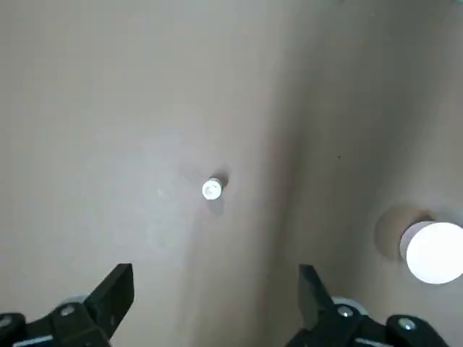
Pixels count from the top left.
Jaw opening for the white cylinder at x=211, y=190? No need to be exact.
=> 3 centimetres.
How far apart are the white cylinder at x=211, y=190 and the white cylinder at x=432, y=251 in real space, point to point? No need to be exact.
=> 42 centimetres.
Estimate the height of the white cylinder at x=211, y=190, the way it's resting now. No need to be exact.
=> 5 centimetres.
